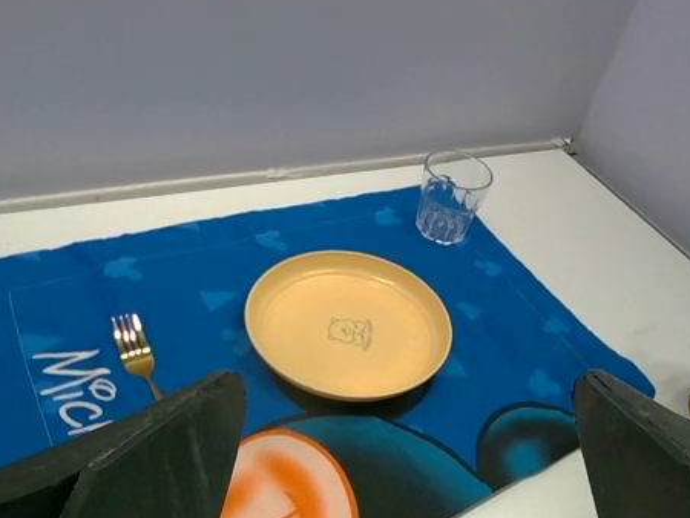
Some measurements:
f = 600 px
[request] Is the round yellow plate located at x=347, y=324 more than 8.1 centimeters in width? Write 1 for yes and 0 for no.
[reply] 1
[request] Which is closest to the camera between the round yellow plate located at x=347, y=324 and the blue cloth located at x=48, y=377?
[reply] The blue cloth.
